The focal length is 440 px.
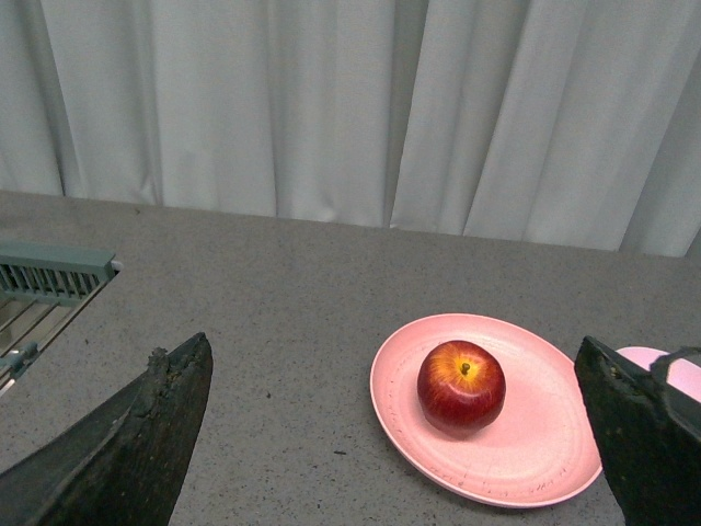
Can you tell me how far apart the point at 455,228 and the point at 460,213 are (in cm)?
2.9

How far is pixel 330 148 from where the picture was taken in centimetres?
69.9

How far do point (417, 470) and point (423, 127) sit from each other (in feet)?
1.554

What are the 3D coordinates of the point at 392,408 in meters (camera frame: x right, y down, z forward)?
(0.042, 0.134, 0.425)

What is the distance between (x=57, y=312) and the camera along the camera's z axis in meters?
0.632

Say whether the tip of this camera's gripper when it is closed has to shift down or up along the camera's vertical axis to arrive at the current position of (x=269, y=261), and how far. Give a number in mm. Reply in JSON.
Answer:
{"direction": "up", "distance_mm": 31}

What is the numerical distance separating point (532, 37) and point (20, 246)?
2.575 ft

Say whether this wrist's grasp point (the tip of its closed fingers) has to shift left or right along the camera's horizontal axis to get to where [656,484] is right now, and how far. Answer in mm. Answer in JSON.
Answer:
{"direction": "right", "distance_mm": 44}

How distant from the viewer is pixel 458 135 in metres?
0.666

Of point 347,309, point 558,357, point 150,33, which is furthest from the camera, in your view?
point 150,33

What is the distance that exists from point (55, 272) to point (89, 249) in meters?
0.059

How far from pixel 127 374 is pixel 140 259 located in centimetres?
23.3

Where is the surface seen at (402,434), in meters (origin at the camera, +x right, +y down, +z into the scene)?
(0.048, 0.151, 0.402)

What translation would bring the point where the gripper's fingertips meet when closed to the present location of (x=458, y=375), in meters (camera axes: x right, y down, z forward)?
(0.085, 0.074, 0.282)

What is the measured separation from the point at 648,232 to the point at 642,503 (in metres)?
0.803

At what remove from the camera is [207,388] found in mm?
98

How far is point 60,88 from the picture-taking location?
2.303 feet

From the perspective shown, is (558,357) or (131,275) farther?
(131,275)

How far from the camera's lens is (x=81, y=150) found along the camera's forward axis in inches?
29.01

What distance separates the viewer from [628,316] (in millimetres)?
595

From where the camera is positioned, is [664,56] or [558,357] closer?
[558,357]

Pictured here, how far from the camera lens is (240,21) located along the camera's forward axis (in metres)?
0.609

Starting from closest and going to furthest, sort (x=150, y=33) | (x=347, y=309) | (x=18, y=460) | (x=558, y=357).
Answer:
1. (x=18, y=460)
2. (x=558, y=357)
3. (x=347, y=309)
4. (x=150, y=33)

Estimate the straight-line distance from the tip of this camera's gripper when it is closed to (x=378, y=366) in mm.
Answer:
358

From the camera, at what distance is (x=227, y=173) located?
0.741 meters

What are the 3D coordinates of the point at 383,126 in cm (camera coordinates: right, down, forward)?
(5.2, -21.9, 66.7)
